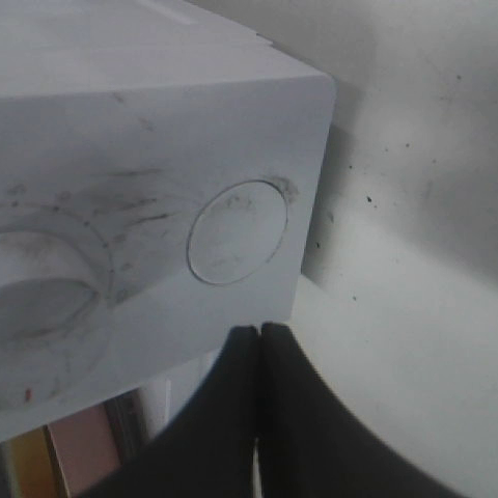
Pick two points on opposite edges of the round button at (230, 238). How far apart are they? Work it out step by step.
Physical span ≈ 3.4 cm
Edges: (195, 275), (278, 191)
Span in pixels = √((278 - 195)² + (275 - 191)²) = 118 px
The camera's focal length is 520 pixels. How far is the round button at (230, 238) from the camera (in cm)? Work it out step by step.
Distance = focal length × physical span / span in pixels = 520 × 3.4 / 118 = 15.0 cm
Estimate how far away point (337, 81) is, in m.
0.169
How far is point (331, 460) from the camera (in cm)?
6.8
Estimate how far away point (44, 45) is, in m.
0.124
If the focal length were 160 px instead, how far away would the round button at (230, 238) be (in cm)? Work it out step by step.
Distance = focal length × physical span / span in pixels = 160 × 3.4 / 118 = 4.6 cm
